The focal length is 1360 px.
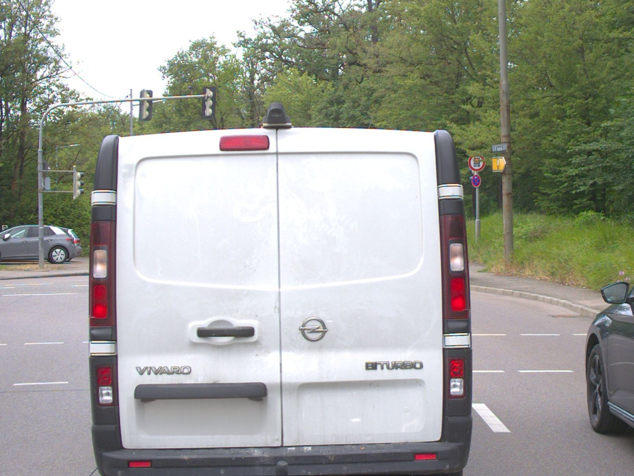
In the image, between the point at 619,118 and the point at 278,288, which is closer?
the point at 278,288

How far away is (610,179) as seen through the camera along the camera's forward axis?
36877 millimetres

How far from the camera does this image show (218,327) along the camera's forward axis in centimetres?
609

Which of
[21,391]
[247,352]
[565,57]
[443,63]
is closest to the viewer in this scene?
[247,352]

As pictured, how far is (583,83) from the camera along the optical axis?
3952cm

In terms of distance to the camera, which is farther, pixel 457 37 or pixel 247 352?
pixel 457 37

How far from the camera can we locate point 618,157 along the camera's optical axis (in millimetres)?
38883

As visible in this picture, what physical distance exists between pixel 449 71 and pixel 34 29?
67.2 feet

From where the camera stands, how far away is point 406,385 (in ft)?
20.0

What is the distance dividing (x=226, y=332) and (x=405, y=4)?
230ft

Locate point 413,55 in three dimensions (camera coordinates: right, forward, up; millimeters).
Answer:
(4787, 67022, 8957)

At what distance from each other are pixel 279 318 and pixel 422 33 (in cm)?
5886

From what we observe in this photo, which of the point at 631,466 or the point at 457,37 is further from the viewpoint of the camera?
the point at 457,37

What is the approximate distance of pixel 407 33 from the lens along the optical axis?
6781 cm

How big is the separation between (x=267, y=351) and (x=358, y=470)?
0.66 metres

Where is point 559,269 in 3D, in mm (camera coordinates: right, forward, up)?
(5076, 28356, -651)

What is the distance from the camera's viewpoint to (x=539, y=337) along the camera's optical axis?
1723 centimetres

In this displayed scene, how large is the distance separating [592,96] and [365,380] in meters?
33.9

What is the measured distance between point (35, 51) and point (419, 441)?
60193 millimetres

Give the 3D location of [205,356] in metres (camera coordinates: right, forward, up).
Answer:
(-0.50, 6.10, -0.53)

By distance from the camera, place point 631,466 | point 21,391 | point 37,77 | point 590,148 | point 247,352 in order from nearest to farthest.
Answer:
point 247,352 → point 631,466 → point 21,391 → point 590,148 → point 37,77

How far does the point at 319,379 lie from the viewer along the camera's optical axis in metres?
6.08

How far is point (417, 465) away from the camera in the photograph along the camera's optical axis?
610 cm
